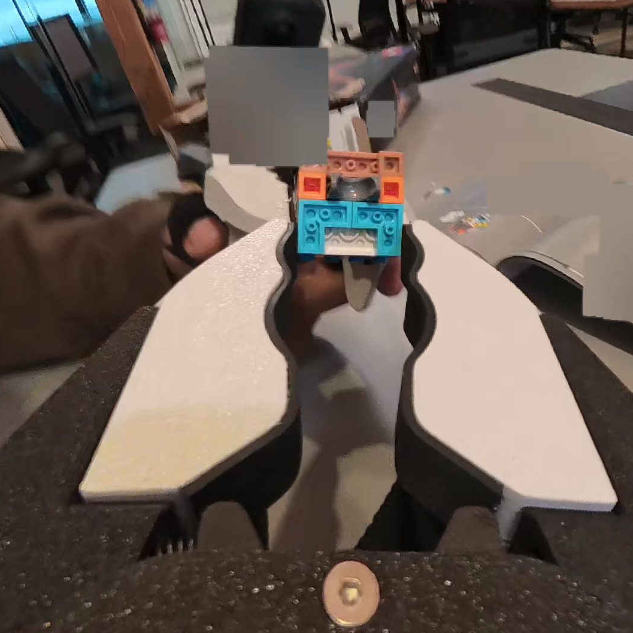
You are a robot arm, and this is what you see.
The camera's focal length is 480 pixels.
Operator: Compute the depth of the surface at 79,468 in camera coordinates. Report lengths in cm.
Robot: The surface at 79,468 sits about 7.1 centimeters away.
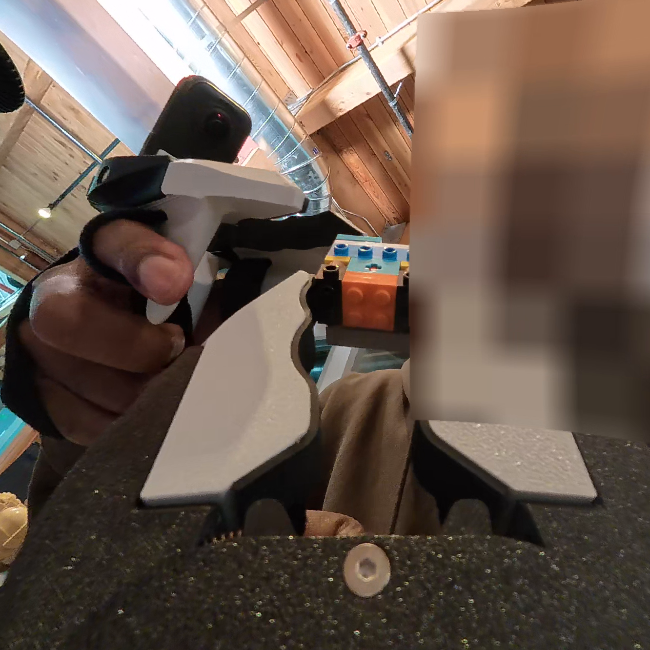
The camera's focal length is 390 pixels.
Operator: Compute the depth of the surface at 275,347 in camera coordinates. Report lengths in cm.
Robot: The surface at 275,347 sits about 9.5 centimeters away.
